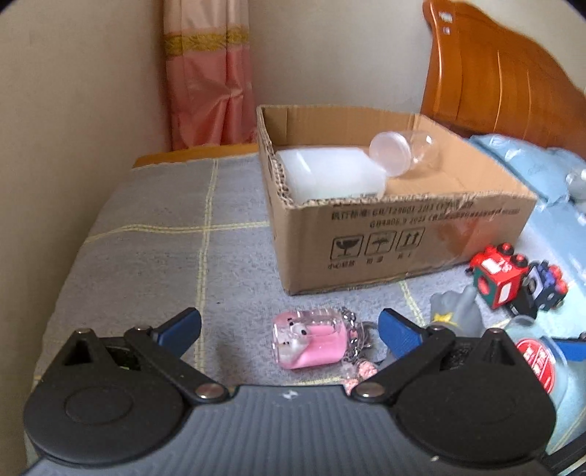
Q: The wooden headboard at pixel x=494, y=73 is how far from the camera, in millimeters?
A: That's 725 millimeters.
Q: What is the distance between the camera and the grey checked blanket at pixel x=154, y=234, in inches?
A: 9.1 inches, roughly.
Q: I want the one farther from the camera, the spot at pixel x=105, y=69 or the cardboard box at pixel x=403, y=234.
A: The spot at pixel x=105, y=69 is the more distant one.
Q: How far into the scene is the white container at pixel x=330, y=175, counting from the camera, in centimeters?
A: About 21.0 centimeters from the camera.
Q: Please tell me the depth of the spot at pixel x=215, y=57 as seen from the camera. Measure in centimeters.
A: Maybe 52.2 centimeters.
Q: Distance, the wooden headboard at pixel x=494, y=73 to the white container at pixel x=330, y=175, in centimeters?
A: Around 118.7 centimeters.
